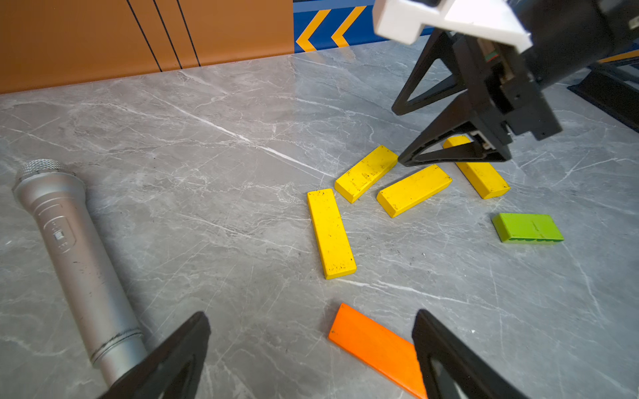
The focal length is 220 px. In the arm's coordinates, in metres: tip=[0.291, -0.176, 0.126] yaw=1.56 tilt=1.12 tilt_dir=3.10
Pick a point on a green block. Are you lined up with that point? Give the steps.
Green block: pixel (520, 227)
Going straight down, the gripper lands at: (305, 347)
Gap right in the picture ≈ 0.230 m
Gap up in the picture ≈ 0.099 m
Picture right, in the arm's axes = (cos(yaw), sin(yaw)) = (cos(1.56), sin(1.56)) = (0.011, 1.000)
Picture up, in the arm's axes = (-sin(yaw), cos(yaw)) = (-1.000, 0.011)
Move = gap right * picture right + gap up * picture up = 0.230 * (0.011, 1.000) + 0.099 * (-1.000, 0.011) = (-0.096, 0.231) m
Goal = tip + move = (0.291, -0.176) + (-0.096, 0.231) = (0.195, 0.055) m
Distance to move = sqrt((-0.096)^2 + 0.231^2) = 0.250 m
Lined up (within 0.02 m)? 0.250 >= 0.02, so no
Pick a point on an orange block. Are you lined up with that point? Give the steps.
Orange block: pixel (367, 339)
Going straight down, the gripper lands at: (305, 347)
Gap right in the picture ≈ 0.049 m
Gap up in the picture ≈ 0.004 m
Picture right, in the arm's axes = (cos(yaw), sin(yaw)) = (cos(1.56), sin(1.56)) = (0.011, 1.000)
Picture up, in the arm's axes = (-sin(yaw), cos(yaw)) = (-1.000, 0.011)
Move = gap right * picture right + gap up * picture up = 0.049 * (0.011, 1.000) + 0.004 * (-1.000, 0.011) = (-0.003, 0.049) m
Goal = tip + move = (0.291, -0.176) + (-0.003, 0.049) = (0.288, -0.127) m
Distance to move = sqrt((-0.003)^2 + 0.049^2) = 0.049 m
Lined up (within 0.02 m)? 0.049 >= 0.02, so no
